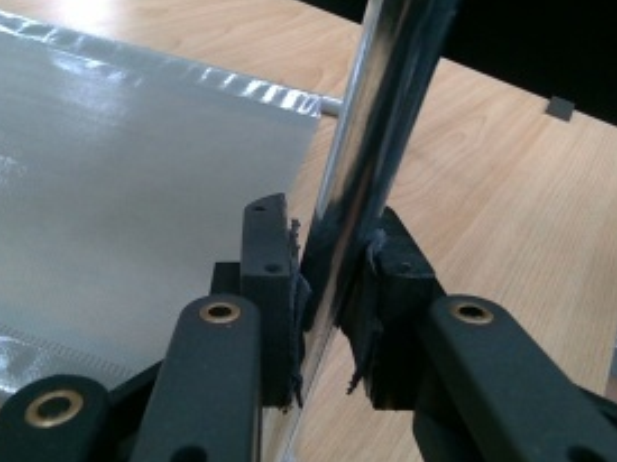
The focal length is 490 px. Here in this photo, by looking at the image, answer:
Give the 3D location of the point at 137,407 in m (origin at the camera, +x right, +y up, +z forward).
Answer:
(-0.024, -0.025, 0.067)

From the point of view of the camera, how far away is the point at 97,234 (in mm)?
206

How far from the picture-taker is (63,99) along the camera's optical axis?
28.4 cm

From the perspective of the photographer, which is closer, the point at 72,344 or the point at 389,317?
the point at 389,317

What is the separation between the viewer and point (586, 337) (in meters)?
0.227

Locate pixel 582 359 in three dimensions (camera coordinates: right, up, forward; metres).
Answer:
(0.115, -0.055, 0.215)

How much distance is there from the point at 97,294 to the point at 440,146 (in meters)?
0.249

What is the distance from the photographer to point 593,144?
0.406 metres

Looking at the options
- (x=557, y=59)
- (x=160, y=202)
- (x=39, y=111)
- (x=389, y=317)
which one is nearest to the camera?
(x=389, y=317)

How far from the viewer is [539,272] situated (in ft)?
0.840

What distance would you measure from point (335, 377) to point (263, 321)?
108 millimetres

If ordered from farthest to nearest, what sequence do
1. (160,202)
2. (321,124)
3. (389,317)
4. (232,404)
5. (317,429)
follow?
(321,124) → (160,202) → (317,429) → (389,317) → (232,404)

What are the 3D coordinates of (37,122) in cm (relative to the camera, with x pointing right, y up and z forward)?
(-15.3, 6.1, 26.1)

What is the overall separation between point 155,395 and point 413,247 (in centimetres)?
5.1

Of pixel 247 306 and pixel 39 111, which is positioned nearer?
pixel 247 306

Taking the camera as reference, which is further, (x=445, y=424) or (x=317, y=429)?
(x=317, y=429)

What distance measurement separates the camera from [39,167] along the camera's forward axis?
231mm

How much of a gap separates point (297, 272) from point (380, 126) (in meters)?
0.031

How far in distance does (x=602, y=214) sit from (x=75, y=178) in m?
0.311

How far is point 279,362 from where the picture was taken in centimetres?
8.2

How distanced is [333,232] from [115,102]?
0.257 m

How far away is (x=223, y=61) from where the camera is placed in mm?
377

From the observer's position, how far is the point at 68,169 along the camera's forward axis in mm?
236
